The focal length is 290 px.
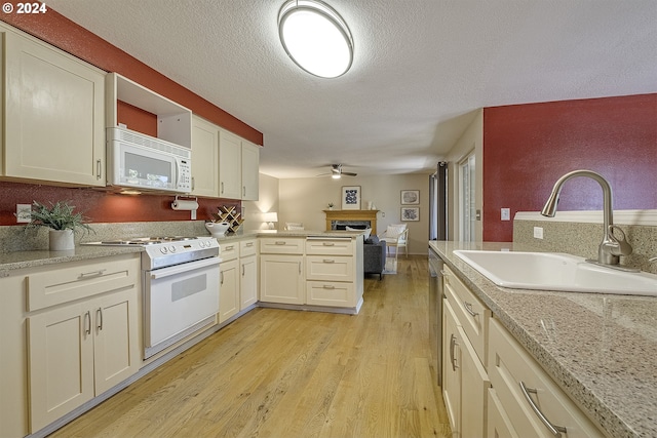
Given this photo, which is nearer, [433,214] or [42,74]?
[42,74]

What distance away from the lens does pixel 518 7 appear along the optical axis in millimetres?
1562

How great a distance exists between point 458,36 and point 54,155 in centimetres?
248

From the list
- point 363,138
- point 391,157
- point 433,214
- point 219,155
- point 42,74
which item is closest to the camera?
point 42,74

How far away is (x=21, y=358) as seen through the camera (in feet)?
4.24

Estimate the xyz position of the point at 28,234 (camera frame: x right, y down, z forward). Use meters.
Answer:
(-1.81, 0.09, 1.74)

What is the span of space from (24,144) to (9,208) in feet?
1.54

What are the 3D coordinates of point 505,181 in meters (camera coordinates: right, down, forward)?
(1.78, -0.38, 2.91)

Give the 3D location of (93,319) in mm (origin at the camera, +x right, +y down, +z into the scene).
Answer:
(-1289, 553, 1589)

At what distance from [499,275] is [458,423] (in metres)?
0.71

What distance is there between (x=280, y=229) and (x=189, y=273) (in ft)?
21.0

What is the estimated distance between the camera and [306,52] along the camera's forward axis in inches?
67.8

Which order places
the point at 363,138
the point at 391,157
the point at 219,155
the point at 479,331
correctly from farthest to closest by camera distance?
the point at 391,157 > the point at 363,138 > the point at 219,155 > the point at 479,331

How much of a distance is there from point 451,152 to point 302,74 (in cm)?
342

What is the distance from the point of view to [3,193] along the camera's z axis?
5.40 feet

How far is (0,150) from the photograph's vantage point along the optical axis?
1398 mm

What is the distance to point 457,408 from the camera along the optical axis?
1.21 metres

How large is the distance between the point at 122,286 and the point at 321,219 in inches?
267

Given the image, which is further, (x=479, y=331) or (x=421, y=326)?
(x=421, y=326)

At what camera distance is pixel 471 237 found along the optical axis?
4176 millimetres

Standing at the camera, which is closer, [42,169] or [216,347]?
[42,169]

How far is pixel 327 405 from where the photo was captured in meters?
1.66

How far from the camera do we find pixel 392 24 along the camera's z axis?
1.69 m
